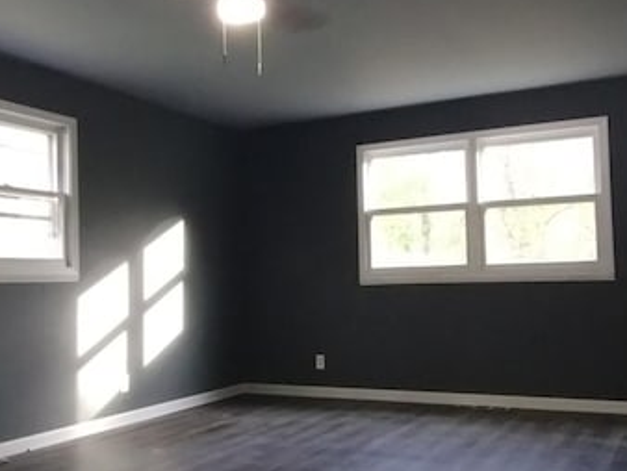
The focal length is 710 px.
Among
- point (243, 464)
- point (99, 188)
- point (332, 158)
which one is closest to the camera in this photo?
point (243, 464)

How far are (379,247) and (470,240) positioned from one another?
0.85m

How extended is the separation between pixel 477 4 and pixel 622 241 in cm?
248

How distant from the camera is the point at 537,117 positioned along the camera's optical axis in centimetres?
581

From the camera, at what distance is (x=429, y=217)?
6236mm

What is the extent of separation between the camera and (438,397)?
6.04 m

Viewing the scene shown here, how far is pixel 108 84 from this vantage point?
536 cm

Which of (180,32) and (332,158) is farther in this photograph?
(332,158)

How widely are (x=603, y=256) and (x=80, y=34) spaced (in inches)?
161

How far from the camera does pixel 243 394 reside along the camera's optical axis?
267 inches

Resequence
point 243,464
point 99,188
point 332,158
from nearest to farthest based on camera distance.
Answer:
point 243,464, point 99,188, point 332,158

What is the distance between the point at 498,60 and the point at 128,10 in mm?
2538

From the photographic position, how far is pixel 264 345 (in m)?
6.86

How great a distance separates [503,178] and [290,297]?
2.25 metres

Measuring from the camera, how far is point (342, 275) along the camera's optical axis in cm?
655

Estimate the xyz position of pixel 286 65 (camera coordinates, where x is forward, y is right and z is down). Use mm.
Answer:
(5032, -191, -1190)

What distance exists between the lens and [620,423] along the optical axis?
16.4ft

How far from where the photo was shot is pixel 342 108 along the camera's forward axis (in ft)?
20.7

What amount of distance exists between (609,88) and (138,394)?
4.37 metres

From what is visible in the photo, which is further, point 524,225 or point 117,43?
point 524,225

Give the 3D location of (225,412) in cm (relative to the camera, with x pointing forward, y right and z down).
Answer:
(580, -73, 146)

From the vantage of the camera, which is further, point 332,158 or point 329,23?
point 332,158

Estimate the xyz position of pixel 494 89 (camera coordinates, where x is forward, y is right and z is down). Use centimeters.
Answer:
(580, 146, -117)
